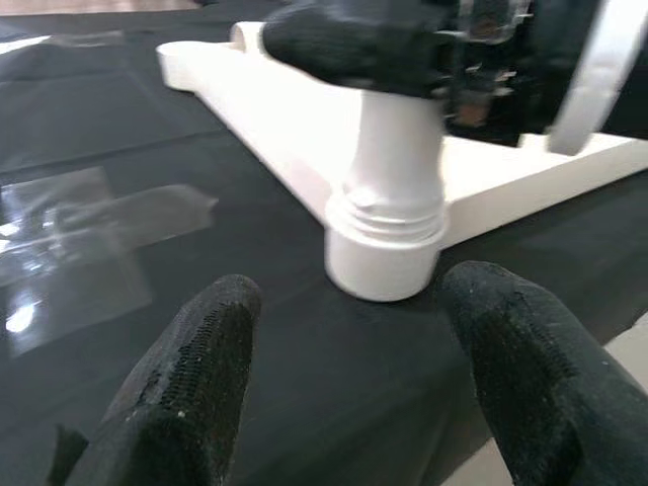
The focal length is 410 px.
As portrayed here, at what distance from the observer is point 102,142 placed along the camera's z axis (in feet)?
1.105

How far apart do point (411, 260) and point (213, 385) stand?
0.131m

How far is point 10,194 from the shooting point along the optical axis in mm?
264

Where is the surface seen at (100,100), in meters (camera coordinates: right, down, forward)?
(-0.229, -0.144, 0.409)

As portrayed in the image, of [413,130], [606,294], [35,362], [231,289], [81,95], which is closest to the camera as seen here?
[231,289]

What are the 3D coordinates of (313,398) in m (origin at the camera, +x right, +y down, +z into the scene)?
(-0.006, 0.063, 0.165)

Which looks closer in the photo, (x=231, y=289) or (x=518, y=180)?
(x=231, y=289)

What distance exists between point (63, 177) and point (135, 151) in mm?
58

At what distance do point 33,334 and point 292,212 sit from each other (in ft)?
0.502

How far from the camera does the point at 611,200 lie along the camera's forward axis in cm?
29.7

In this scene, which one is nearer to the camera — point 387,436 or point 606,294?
point 387,436

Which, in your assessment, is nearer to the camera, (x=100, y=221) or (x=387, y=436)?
(x=387, y=436)

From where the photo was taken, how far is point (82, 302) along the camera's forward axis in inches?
7.88

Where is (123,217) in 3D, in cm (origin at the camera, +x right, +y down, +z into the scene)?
(-13.0, -1.6, 25.8)

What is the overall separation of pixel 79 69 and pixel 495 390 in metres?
0.574

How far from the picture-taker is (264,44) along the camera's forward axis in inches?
4.77

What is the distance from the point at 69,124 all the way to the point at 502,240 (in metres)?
0.370

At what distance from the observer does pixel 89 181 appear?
0.288 metres

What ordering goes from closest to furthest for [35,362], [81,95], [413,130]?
1. [413,130]
2. [35,362]
3. [81,95]

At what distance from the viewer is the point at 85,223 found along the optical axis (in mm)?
251

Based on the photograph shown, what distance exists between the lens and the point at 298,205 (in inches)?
10.90

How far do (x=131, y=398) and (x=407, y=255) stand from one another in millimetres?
138

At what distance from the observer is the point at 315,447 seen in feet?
0.492
